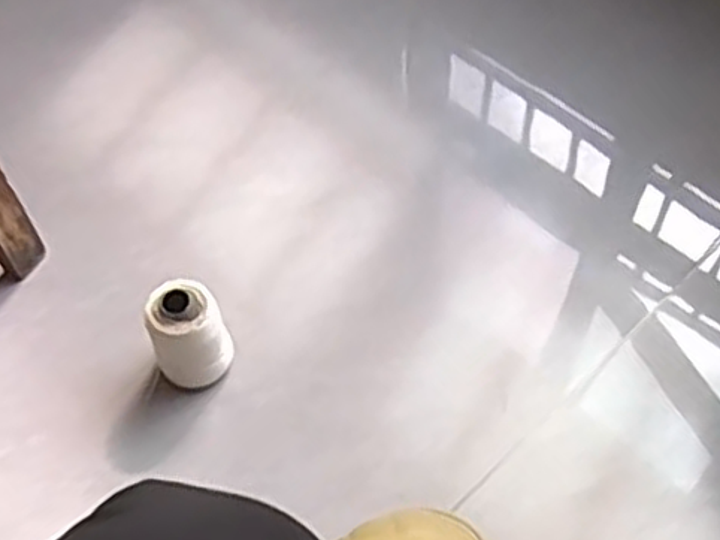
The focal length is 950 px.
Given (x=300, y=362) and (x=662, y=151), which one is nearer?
(x=300, y=362)

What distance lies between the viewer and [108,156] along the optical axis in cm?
101.7

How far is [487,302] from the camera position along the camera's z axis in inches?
34.77

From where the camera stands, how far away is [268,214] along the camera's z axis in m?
0.962

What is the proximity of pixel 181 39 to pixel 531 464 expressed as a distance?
0.651 m

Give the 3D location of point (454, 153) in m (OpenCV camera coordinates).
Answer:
(0.101, -0.124, 1.028)

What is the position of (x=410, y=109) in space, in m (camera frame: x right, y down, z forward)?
(0.054, -0.173, 1.046)

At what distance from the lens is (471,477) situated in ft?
2.556

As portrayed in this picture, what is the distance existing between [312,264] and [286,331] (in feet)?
0.253

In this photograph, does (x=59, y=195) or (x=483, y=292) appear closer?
(x=483, y=292)

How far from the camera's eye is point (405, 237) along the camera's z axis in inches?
36.86

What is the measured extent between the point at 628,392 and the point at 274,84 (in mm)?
523

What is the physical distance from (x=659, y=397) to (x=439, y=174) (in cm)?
32.2

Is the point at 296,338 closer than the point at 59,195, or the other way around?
the point at 296,338

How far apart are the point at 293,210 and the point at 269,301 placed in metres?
0.112

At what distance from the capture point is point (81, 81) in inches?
42.50

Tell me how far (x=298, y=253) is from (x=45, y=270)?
246mm

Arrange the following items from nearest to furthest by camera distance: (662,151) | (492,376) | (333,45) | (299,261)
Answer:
(492,376), (299,261), (333,45), (662,151)

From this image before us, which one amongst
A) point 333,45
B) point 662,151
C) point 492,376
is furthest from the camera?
point 662,151

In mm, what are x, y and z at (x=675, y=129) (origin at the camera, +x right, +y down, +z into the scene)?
(425, -188, 1298)

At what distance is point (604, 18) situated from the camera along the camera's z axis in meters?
1.297

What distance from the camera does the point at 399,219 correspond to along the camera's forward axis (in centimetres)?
94.9

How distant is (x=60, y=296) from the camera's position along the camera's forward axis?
908mm
